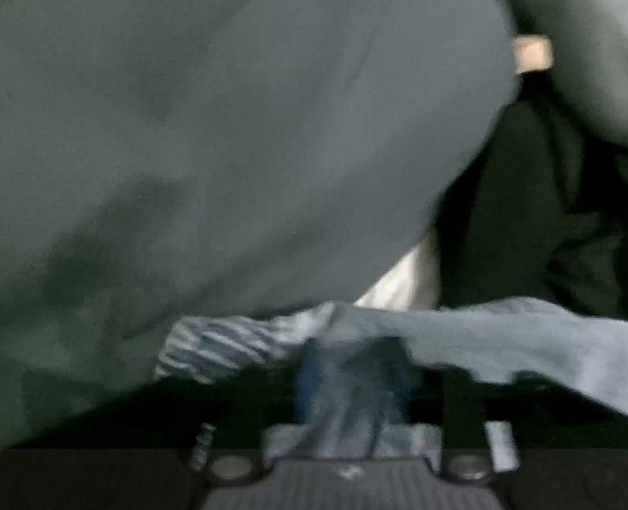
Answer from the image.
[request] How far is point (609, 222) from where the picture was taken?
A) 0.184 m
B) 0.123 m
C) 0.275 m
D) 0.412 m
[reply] A)
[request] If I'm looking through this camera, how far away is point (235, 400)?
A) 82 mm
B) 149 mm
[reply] A)
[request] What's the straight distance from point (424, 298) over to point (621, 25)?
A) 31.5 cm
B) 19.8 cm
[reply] B)
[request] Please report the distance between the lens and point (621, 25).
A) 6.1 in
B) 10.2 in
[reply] A)
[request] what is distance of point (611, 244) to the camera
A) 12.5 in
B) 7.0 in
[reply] B)
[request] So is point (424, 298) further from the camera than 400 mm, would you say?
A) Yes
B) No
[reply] B)
